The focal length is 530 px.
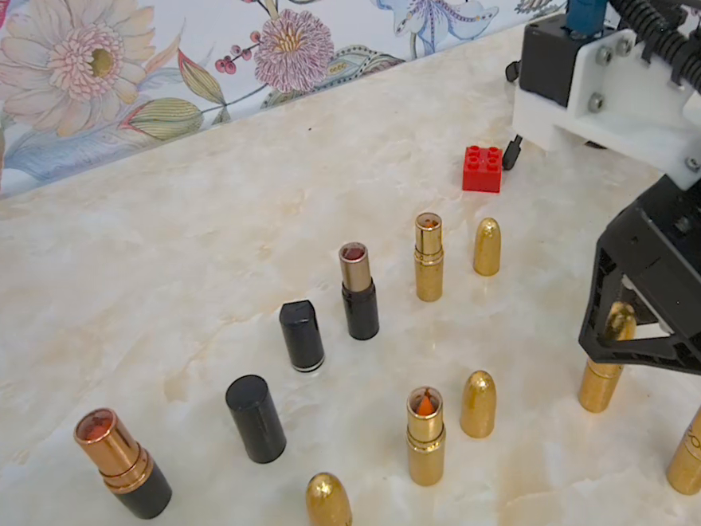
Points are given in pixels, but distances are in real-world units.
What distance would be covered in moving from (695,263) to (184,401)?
0.281 meters

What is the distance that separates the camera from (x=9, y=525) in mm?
297

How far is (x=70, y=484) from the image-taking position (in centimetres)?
30.8

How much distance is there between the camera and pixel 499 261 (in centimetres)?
37.2

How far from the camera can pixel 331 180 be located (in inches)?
18.84

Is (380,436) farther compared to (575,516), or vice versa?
(380,436)

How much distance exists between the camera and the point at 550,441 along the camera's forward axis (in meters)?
0.281

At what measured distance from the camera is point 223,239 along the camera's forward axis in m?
0.436

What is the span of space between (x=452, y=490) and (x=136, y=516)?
0.155 metres

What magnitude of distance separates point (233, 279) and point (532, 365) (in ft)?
0.708

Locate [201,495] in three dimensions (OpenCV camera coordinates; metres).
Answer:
(-0.072, 0.111, 0.292)

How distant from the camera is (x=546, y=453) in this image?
0.277 meters

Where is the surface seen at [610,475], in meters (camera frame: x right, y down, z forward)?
(0.138, 0.106, 0.262)

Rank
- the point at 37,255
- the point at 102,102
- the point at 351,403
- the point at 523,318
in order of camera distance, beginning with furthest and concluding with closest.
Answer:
the point at 102,102 > the point at 37,255 > the point at 523,318 > the point at 351,403

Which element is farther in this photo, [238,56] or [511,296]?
[238,56]

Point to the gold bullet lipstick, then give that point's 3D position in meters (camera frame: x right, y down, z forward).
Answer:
(599,388), at (0.138, 0.065, 0.276)

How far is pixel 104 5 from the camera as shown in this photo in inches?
19.70

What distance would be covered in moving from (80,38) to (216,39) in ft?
0.368
